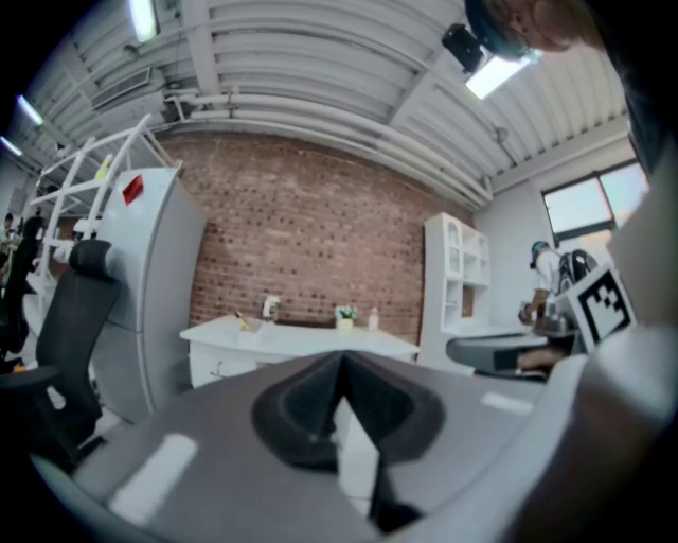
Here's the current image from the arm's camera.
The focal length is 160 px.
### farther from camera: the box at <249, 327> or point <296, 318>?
Point <296, 318>

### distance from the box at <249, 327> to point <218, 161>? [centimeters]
152.6 centimeters

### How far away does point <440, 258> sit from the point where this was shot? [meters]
1.381 meters

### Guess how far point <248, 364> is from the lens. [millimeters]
574 millimeters

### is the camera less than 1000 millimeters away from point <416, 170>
No

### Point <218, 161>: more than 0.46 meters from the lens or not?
Yes

